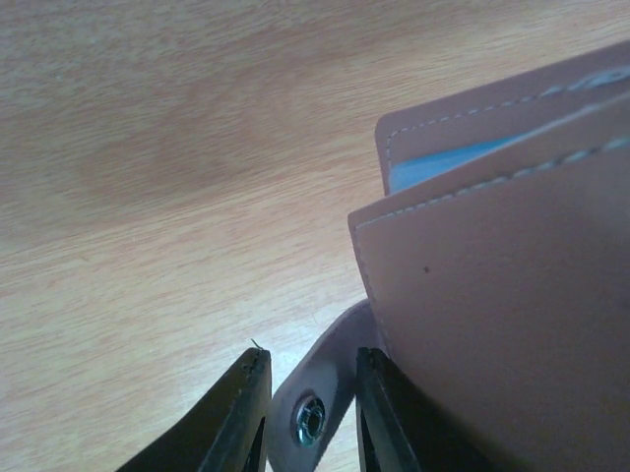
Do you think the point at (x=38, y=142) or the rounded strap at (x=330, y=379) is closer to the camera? The rounded strap at (x=330, y=379)
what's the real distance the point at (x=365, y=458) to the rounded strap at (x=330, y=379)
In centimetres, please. 1.8 centimeters
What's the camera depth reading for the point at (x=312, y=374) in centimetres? 8.9 centimeters
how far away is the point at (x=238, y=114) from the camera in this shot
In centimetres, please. 15.8 centimeters
